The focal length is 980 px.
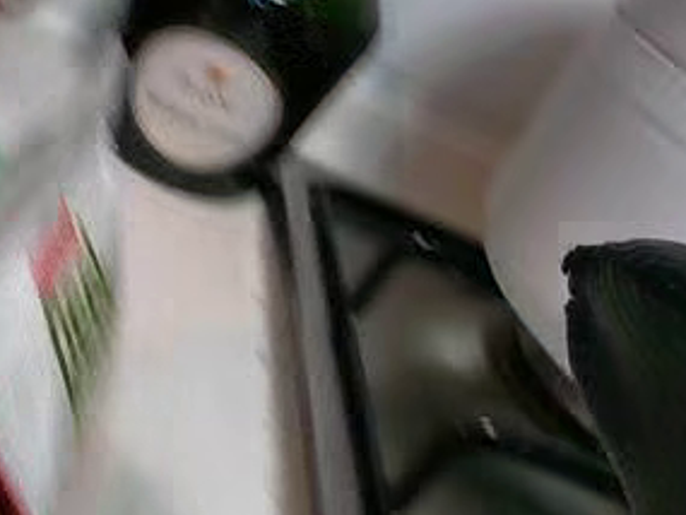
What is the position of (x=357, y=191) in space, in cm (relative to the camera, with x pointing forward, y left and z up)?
(46.2, -0.6, 3.1)

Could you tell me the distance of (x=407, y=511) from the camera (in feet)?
0.97

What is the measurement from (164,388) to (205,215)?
11.3 centimetres

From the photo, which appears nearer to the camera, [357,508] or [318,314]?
[357,508]

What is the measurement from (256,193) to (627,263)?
32.8cm

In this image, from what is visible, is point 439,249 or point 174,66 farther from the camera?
point 439,249

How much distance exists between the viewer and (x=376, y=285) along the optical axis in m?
0.40

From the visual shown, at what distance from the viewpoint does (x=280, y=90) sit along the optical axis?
1.206ft

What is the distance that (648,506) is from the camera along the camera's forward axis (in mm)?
96

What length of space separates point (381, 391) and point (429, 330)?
5.9 centimetres

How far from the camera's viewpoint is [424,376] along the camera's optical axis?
36.3cm

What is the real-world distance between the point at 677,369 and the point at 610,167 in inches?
8.83

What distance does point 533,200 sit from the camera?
1.078 ft

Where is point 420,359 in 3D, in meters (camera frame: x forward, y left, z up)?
(0.371, -0.027, -0.037)

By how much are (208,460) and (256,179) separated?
0.500 ft

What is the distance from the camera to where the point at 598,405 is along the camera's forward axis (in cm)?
10.5

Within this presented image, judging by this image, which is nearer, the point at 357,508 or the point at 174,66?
the point at 357,508

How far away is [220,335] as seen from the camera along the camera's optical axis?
33.6 cm

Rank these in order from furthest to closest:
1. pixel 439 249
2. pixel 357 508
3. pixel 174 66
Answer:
1. pixel 439 249
2. pixel 174 66
3. pixel 357 508

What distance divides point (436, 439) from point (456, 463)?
0.41 inches

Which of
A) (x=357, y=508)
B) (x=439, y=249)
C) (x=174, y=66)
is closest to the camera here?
(x=357, y=508)

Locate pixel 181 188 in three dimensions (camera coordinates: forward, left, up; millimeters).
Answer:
(388, 65, 28)

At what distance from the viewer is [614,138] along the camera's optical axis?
30.6 cm
